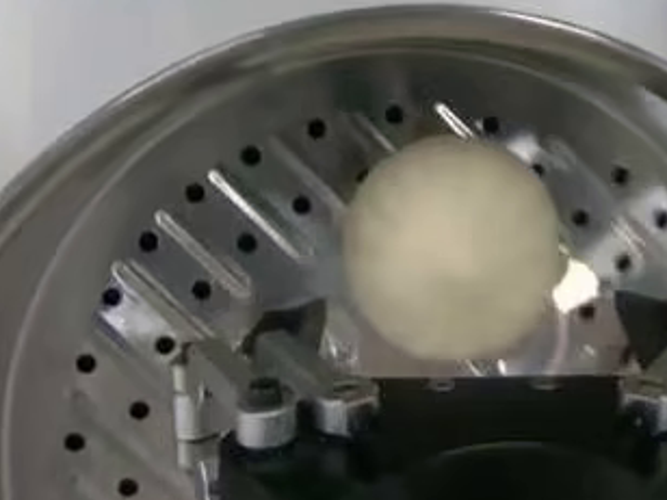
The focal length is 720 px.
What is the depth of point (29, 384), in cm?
24.0
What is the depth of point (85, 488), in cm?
24.9
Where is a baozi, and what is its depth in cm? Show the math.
Location: (453, 250)
Edge pixels: (387, 156), (518, 347)
Size in pixels = √((518 − 387)² + (347 − 156)²) = 232 px
True size ≈ 7.5 cm
Distance = focal length × true size / size in pixels = 720 × 7.5 / 232 = 23.3 cm
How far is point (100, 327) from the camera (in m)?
0.25
